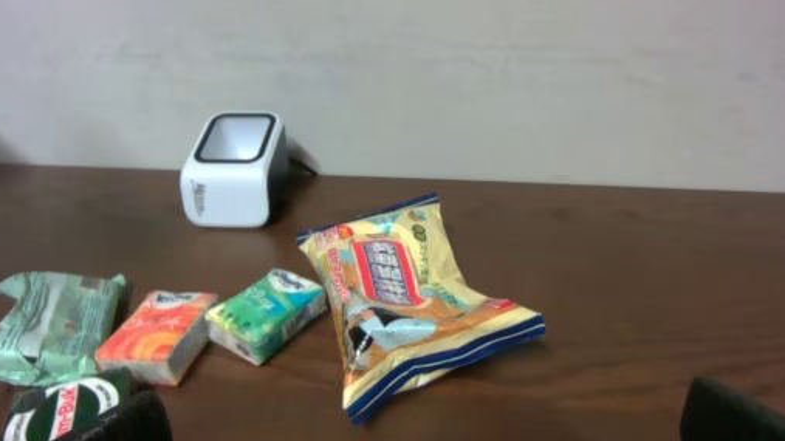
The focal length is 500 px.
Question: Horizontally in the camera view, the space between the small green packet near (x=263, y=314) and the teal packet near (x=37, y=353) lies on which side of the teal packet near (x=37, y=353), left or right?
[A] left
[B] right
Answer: [B] right

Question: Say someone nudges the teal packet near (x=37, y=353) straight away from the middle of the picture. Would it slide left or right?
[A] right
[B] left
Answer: [B] left

